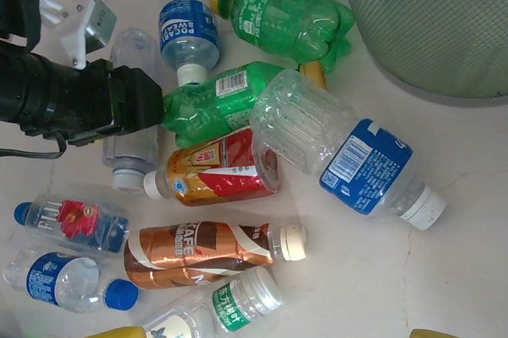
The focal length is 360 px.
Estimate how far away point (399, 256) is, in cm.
29.4
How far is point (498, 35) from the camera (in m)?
0.209
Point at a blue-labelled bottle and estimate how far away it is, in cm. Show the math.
Position in the image: (189, 26)
Endpoints: (159, 43), (219, 40)
Span in pixels = √((219 - 159)² + (43 - 40)²) = 60 px
Actual span ≈ 6.1 cm
Distance from the camera = focal length · actual span / span in pixels = 360 · 6.1 / 60 = 36.6 cm
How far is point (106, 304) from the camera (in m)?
0.357
